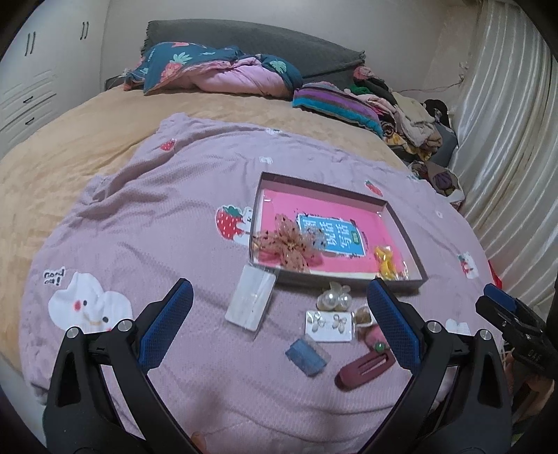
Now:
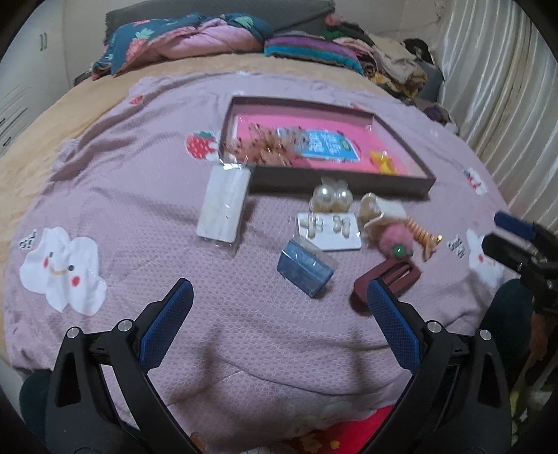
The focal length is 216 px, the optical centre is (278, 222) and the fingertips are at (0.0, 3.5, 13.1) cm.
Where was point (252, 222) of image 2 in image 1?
[270, 314]
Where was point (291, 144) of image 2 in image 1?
[310, 244]
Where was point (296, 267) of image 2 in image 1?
[300, 357]
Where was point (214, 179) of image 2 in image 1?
[244, 278]
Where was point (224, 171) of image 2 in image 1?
[254, 272]
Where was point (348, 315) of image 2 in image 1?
[332, 390]
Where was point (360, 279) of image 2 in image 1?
[346, 367]
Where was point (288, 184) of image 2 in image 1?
[303, 283]
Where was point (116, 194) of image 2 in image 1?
[149, 259]
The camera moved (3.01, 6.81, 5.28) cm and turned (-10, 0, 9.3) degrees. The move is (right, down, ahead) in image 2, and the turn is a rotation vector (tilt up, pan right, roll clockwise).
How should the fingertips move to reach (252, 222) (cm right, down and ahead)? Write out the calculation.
Same point in image 1: (270, 314)
Lens distortion: too large to triangulate
Depth: about 21.1 cm
Right of the camera = (x - centre x) * depth / focal length = (252 - 278) * 21.1 / 216 = -2.5 cm
Down from the camera = (y - centre y) * depth / focal length = (222 - 222) * 21.1 / 216 = 0.0 cm
Offset = (right, down, depth) - fingertips = (-2.5, 0.0, 21.1) - (0.0, 3.5, 13.1) = (-2.5, -3.5, 8.0) cm
Would closing now pinch that exact spot? no
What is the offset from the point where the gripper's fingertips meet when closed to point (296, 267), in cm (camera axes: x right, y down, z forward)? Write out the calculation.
Same point in image 1: (300, 357)
Lens distortion: too large to triangulate
Depth: about 16.6 cm
Right of the camera = (x - centre x) * depth / focal length = (296 - 278) * 16.6 / 216 = 1.4 cm
Down from the camera = (y - centre y) * depth / focal length = (267 - 222) * 16.6 / 216 = 3.5 cm
Offset = (right, down, depth) - fingertips = (1.4, 3.5, 16.6) - (0.0, 3.5, 13.1) = (1.4, 0.0, 3.5) cm
Would closing now pinch that exact spot? no
